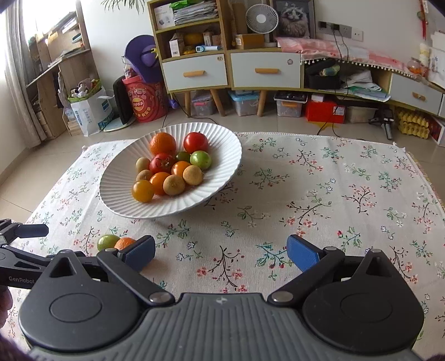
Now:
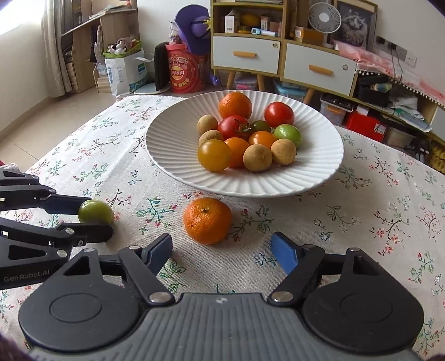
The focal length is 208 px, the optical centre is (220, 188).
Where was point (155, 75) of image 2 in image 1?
[119, 110]
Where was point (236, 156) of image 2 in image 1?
[159, 187]
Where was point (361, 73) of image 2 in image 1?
[307, 62]
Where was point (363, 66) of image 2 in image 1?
[307, 55]
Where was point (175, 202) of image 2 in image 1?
[126, 228]
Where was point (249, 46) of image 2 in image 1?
[196, 65]
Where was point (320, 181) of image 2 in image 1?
[209, 195]
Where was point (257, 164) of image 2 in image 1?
[171, 190]
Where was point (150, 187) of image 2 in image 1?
[111, 220]
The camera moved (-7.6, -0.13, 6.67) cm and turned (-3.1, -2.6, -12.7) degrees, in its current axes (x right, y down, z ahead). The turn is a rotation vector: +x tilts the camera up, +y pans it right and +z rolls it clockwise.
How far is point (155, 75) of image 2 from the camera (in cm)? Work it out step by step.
In image 1: (119, 110)
Lens distortion: too large to triangulate
Depth ≈ 112.8 cm
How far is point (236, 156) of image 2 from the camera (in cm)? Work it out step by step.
In image 1: (159, 187)
Lens distortion: small
Without the rotation = (159, 187) rotated by (3.1, 2.6, 12.7) degrees = (172, 164)
Shift in x = 172 - 236 = -64 px
Pixels from centre = 172 - 220 = -48 px
Depth = (focal length · move right - pixels from centre · move ahead) / shift = (208 · (-7.6) - (-48) · 6.67) / (-64) = (-1580.8 - (-320.16)) / (-64) = -1260.64 / (-64) = 19.7 cm
